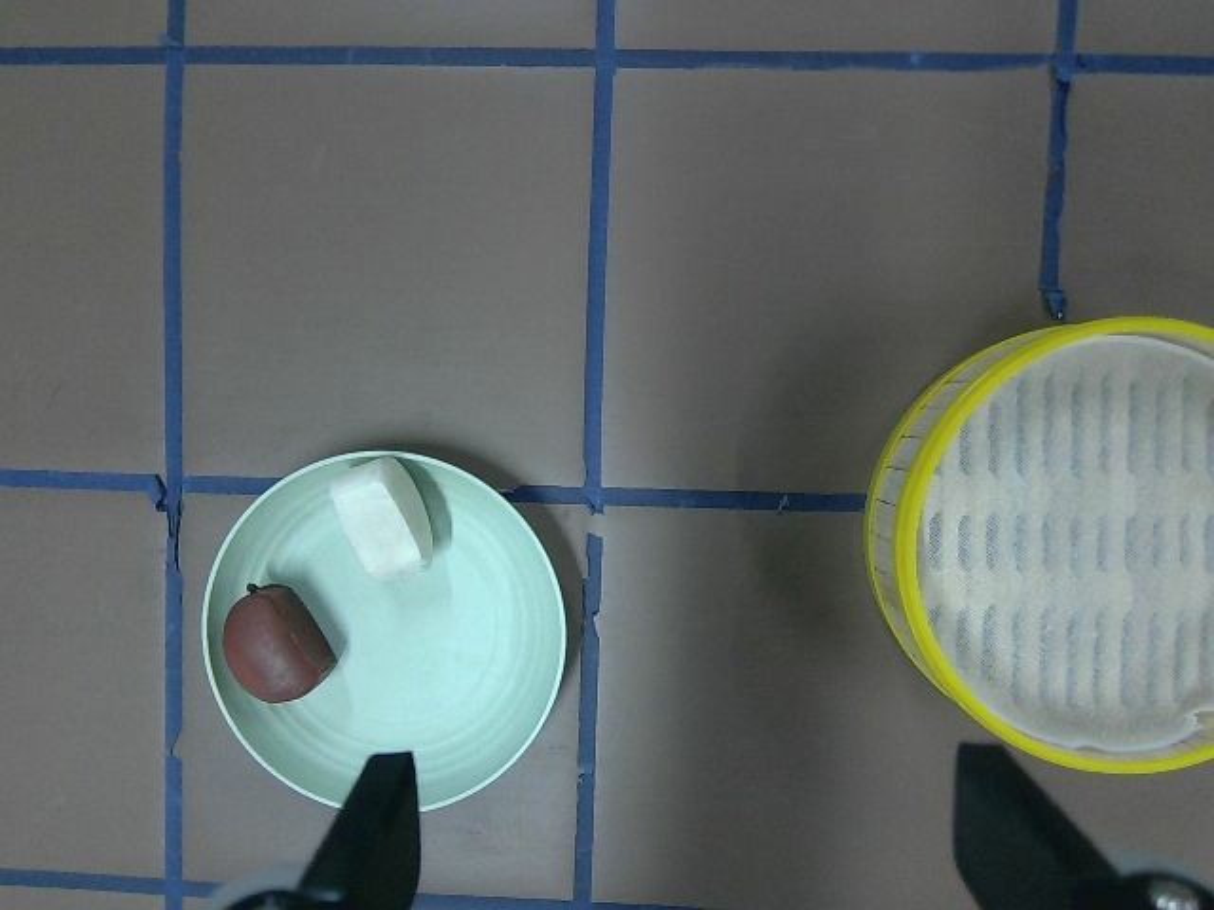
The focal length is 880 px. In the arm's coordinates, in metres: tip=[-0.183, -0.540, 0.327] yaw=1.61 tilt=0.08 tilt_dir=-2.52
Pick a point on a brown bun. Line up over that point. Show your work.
Brown bun: pixel (277, 643)
Going straight down, the gripper lands at: (661, 536)
Offset right in the image ≈ -0.206 m
Offset up in the image ≈ -0.053 m
Image right, in the arm's axes = (cos(yaw), sin(yaw)) = (cos(1.61), sin(1.61)) = (-0.039, 0.999)
Image up, in the arm's axes = (-sin(yaw), cos(yaw)) = (-0.999, -0.039)
Move = offset right · image right + offset up · image up = -0.206 · (-0.039, 0.999) + (-0.053) · (-0.999, -0.039) = (0.061, -0.204) m
Goal = tip + move = (-0.183, -0.540) + (0.061, -0.204) = (-0.122, -0.744) m
Distance to move = √(0.061² + (-0.204)²) = 0.213 m
Already lined up (within 0.02 m)? 0.213 ≥ 0.02, so no
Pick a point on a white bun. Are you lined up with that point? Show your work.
White bun: pixel (384, 514)
Going straight down, the gripper lands at: (661, 536)
Offset right in the image ≈ -0.148 m
Offset up in the image ≈ 0.016 m
Image right, in the arm's axes = (cos(yaw), sin(yaw)) = (cos(1.61), sin(1.61)) = (-0.039, 0.999)
Image up, in the arm's axes = (-sin(yaw), cos(yaw)) = (-0.999, -0.039)
Move = offset right · image right + offset up · image up = -0.148 · (-0.039, 0.999) + 0.016 · (-0.999, -0.039) = (-0.010, -0.148) m
Goal = tip + move = (-0.183, -0.540) + (-0.010, -0.148) = (-0.193, -0.688) m
Distance to move = √((-0.010)² + (-0.148)²) = 0.148 m
Lined up (within 0.02 m)? 0.148 ≥ 0.02, so no
